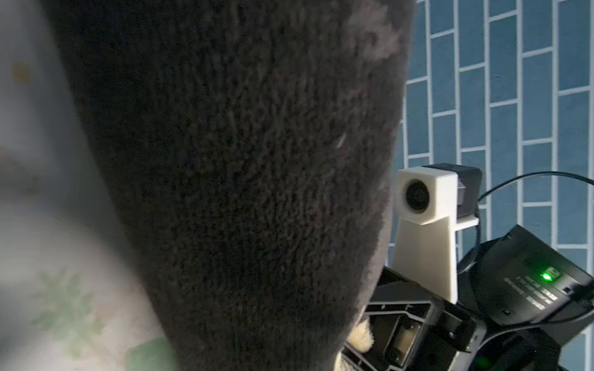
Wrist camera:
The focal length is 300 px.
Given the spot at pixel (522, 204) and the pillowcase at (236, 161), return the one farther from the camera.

The spot at pixel (522, 204)

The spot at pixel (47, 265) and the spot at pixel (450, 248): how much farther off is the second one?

Approx. 10 cm

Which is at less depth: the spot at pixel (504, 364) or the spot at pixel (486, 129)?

The spot at pixel (504, 364)

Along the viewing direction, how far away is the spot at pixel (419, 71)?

Approx. 58 cm

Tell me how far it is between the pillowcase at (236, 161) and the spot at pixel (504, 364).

Approx. 28 cm

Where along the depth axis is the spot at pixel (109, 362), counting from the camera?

Approx. 12 cm

